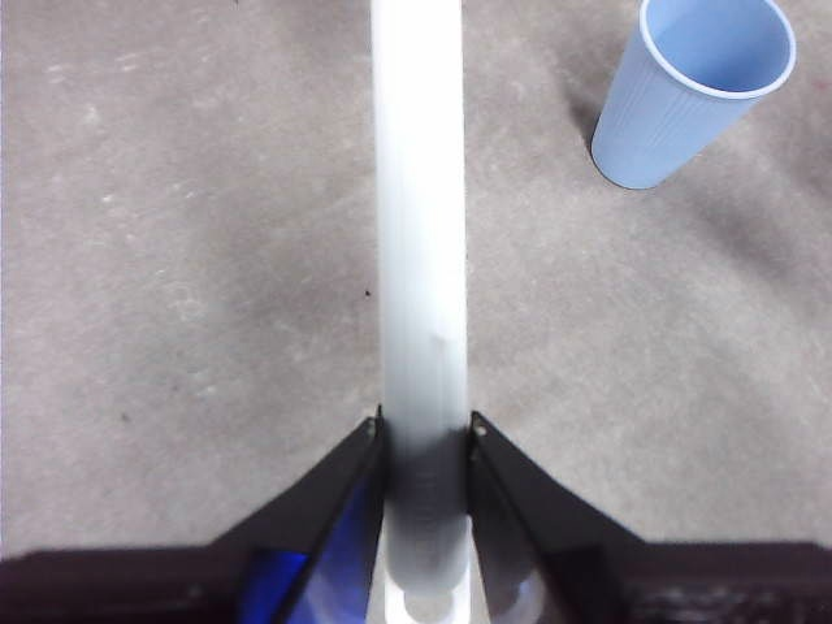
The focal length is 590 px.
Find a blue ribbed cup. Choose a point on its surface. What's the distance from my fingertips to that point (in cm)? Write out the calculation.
Where the fingertips would meet: pixel (425, 432), depth ≈ 13.3 cm
Blue ribbed cup: pixel (703, 59), depth ≈ 34.9 cm
Forward = object depth − fingertip depth = 34.9 − 13.3 = 21.6 cm
Right of the fingertips ≈ 16.4 cm
Down from the fingertips ≈ -17.6 cm
Total distance = √(forward² + right² + down²) = √(21.6² + 16.4² + (-17.6)²) = 32.3 cm
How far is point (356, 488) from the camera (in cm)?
9.9
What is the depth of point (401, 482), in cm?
11.8
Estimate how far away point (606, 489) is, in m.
0.33
